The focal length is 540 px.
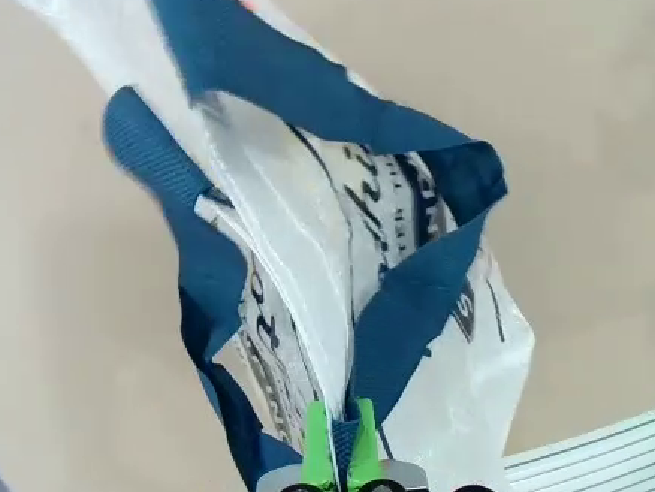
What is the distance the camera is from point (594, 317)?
1.519 ft

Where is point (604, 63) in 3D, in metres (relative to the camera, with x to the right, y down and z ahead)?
(0.231, -0.159, 0.400)

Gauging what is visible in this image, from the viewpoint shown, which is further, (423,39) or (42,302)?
(42,302)

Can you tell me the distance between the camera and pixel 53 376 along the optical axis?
506 millimetres

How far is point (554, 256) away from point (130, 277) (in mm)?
379

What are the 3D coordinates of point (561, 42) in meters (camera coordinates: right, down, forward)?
(0.189, -0.172, 0.398)

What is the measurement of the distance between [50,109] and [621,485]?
85.5 cm

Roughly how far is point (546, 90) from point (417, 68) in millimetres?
108

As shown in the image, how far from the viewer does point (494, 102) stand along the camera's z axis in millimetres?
416

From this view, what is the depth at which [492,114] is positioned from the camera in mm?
419

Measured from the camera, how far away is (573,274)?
453 mm

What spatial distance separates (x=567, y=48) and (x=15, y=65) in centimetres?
47.8

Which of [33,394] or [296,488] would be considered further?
[33,394]

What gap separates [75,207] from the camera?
0.46 metres

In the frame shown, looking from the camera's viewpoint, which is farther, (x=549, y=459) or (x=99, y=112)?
(x=549, y=459)

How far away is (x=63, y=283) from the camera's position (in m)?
0.48

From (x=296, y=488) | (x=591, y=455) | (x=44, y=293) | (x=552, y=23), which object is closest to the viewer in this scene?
(x=296, y=488)

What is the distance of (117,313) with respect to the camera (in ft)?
1.58

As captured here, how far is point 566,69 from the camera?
1.327 ft

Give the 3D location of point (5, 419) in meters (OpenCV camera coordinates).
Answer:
(-0.376, 0.191, 0.528)

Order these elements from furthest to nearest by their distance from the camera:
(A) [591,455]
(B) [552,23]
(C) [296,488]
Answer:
(A) [591,455]
(B) [552,23]
(C) [296,488]

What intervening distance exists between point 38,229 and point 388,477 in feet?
1.50

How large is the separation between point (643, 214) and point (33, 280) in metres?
0.58
